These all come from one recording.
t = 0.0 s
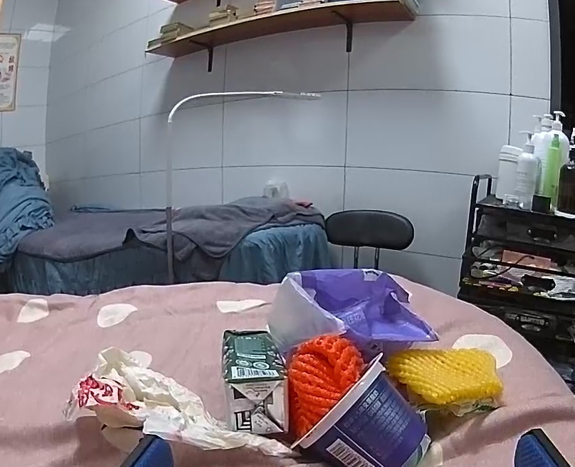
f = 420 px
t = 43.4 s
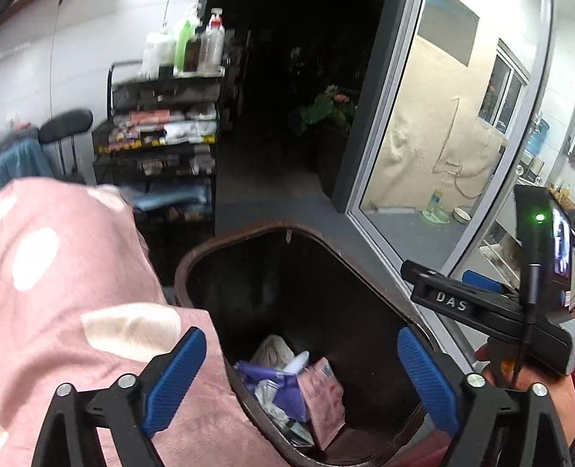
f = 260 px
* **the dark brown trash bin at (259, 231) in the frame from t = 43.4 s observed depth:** 0.346m
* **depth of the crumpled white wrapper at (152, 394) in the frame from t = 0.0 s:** 0.308m
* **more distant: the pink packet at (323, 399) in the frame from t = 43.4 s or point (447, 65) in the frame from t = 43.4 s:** Point (447, 65) in the frame from t = 43.4 s
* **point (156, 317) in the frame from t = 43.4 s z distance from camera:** 0.150m
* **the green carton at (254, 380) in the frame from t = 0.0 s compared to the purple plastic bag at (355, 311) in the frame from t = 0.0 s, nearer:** The green carton
